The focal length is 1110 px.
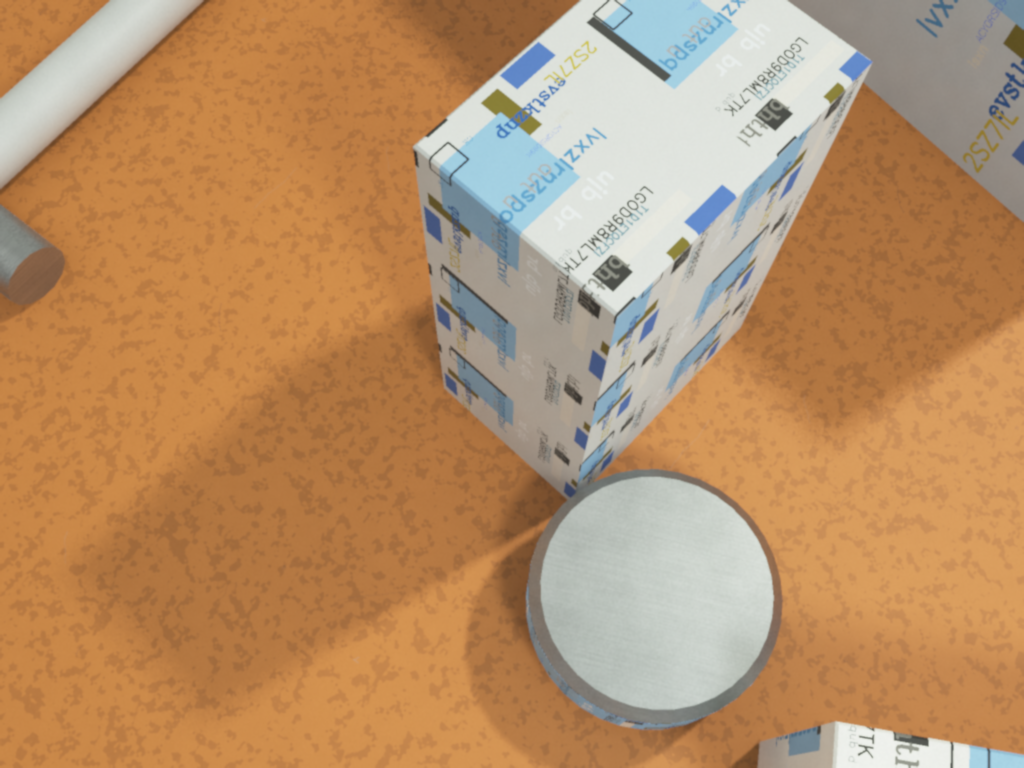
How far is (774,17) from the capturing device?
11.30 inches

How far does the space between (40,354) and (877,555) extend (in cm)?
32.7

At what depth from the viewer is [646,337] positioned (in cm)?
30.1

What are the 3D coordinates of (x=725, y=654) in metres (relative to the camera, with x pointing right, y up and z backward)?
(0.069, -0.088, -0.360)

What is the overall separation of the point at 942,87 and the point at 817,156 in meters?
0.167

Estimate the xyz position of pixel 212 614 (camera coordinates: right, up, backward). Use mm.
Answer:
(-107, -82, -398)

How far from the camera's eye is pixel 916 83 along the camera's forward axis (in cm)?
45.6

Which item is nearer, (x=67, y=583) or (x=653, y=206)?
(x=653, y=206)

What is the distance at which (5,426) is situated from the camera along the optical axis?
42.2cm

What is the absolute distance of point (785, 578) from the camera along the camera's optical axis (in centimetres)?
40.5

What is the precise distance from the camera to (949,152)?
1.530 ft

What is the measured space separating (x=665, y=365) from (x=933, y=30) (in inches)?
7.38

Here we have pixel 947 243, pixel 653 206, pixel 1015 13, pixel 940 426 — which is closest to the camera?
pixel 653 206

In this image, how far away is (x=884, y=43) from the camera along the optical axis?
0.456m

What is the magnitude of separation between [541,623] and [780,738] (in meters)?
0.084

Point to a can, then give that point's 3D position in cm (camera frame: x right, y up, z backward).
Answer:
(653,599), at (4.7, -7.1, -36.6)

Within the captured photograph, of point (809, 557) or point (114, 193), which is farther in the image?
point (114, 193)

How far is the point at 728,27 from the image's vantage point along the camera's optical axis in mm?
286
